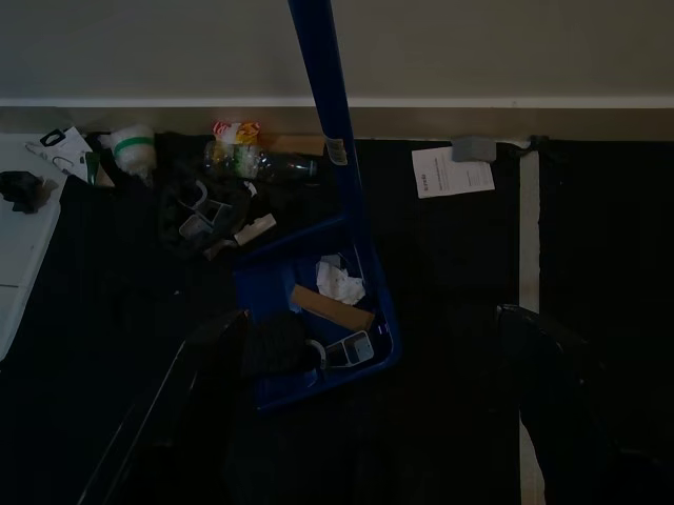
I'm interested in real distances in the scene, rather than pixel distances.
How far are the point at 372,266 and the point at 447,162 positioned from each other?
31.6cm

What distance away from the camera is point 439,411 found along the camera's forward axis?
621mm

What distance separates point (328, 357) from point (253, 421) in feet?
0.518

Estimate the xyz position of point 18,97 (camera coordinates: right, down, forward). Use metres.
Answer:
(-0.617, -0.301, 0.831)

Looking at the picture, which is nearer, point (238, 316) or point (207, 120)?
point (238, 316)

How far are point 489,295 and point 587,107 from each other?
0.324 metres

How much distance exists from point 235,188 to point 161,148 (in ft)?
0.679

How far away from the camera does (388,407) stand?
636 millimetres

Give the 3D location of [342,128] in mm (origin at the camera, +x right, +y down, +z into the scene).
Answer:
(5, -78, 272)

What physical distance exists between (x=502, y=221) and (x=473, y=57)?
26.0 centimetres

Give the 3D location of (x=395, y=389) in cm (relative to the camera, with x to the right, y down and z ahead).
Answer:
(9.1, 20.9, 64.3)

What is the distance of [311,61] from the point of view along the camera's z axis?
22.0 centimetres

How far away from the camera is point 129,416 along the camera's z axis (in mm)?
70

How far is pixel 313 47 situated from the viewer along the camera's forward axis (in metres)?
0.210

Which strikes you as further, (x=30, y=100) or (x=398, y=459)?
(x=30, y=100)

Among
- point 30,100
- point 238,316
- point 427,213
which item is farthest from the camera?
point 30,100

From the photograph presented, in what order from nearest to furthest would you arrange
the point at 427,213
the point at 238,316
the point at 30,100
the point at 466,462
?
the point at 238,316 < the point at 466,462 < the point at 427,213 < the point at 30,100

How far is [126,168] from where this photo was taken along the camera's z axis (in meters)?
0.805

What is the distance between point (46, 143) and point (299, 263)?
606mm

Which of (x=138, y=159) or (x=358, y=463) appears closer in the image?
(x=358, y=463)

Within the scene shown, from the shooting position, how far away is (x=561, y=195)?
69.9 centimetres

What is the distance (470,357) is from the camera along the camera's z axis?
640mm

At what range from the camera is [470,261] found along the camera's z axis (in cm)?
68.8
